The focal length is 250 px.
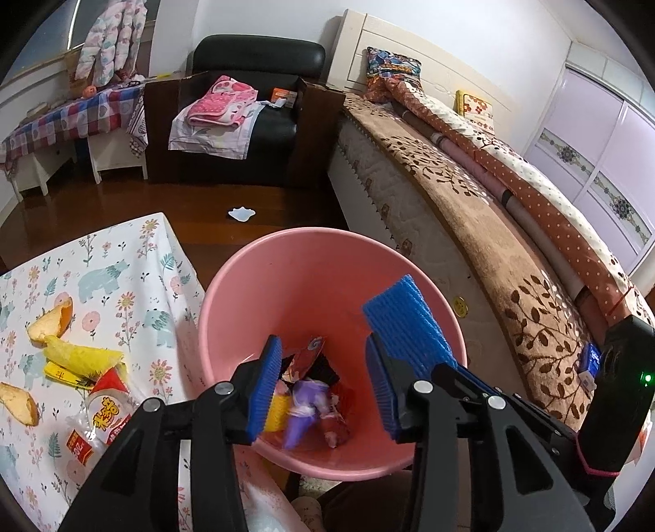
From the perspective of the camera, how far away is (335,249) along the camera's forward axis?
26.9 centimetres

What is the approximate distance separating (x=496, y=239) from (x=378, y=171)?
1.490 ft

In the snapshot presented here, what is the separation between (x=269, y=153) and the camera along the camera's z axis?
1.037m

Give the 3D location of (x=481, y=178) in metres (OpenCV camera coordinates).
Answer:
(0.484, -0.308, 0.632)

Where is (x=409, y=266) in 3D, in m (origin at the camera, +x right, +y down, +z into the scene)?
(0.088, -0.012, 0.256)

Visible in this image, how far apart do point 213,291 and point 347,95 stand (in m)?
1.442

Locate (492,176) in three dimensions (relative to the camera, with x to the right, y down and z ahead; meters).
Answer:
(0.502, -0.304, 0.591)

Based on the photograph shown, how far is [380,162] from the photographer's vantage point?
2.404 ft

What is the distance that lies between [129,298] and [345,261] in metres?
0.229

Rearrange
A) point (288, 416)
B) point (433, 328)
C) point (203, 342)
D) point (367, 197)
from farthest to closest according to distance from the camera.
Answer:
1. point (367, 197)
2. point (288, 416)
3. point (433, 328)
4. point (203, 342)

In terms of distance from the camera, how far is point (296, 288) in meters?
0.295

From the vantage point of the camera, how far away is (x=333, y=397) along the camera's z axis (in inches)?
12.46

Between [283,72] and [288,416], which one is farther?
[283,72]

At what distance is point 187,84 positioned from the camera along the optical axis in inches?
29.90

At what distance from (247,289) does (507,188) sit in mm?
718

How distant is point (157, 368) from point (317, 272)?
195mm

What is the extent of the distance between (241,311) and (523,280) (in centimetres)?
45.6

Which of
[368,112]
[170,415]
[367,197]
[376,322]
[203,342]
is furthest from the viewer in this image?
[368,112]

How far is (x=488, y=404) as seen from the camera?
0.063m

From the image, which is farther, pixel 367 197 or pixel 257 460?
pixel 367 197

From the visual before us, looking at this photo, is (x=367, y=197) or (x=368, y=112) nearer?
(x=367, y=197)

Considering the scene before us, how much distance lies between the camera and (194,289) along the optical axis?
1.149 ft

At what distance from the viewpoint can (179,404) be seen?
70 millimetres
